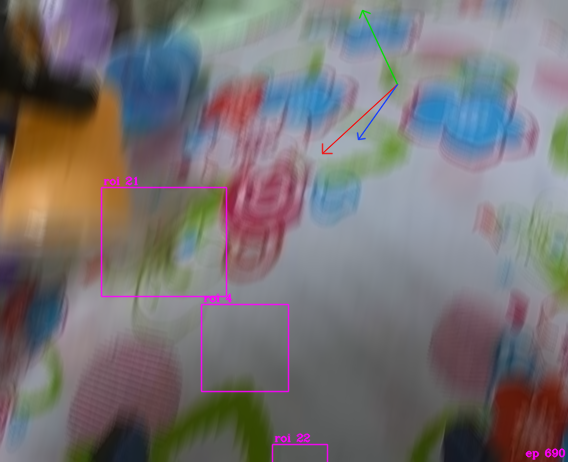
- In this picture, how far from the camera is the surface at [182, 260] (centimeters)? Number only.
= 20.3
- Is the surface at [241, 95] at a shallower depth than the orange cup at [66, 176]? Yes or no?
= no
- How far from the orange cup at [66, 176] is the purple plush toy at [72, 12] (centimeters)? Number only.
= 50.0
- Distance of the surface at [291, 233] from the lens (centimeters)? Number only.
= 19.6
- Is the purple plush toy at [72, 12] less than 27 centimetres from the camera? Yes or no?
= no
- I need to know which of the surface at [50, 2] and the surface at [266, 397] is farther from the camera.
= surface at [50, 2]
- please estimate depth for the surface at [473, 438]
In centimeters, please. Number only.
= 8.8
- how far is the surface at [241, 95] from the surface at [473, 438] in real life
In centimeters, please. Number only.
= 28.8
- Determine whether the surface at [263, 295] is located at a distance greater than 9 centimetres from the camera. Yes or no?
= yes
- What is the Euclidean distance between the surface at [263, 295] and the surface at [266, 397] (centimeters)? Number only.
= 4.6
